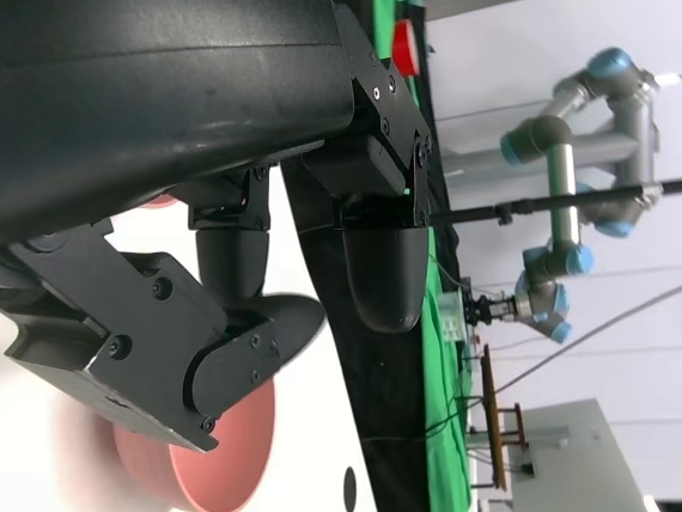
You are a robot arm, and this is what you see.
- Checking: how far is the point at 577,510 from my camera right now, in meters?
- 1.340 meters.
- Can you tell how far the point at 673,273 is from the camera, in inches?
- 77.6 inches.
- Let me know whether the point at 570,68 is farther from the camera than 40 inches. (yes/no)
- Yes.
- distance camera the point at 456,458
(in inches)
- 42.6 inches.
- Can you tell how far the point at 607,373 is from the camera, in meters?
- 2.178 meters.
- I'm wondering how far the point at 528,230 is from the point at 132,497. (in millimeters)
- 1906 millimeters.
